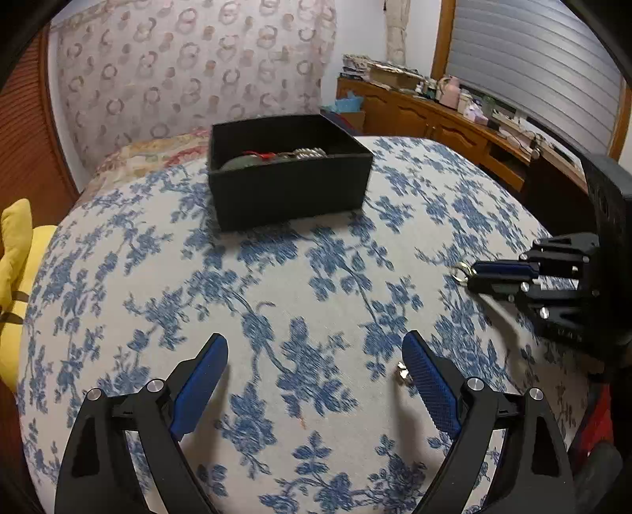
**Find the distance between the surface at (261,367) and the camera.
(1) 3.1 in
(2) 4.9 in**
2

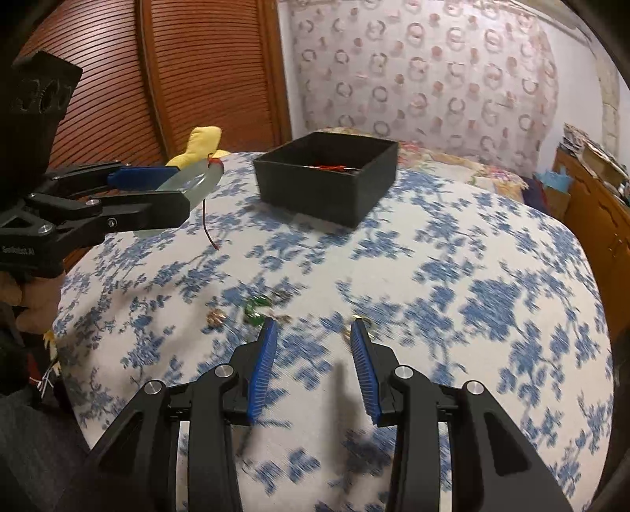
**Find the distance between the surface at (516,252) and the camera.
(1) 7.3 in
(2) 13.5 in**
1

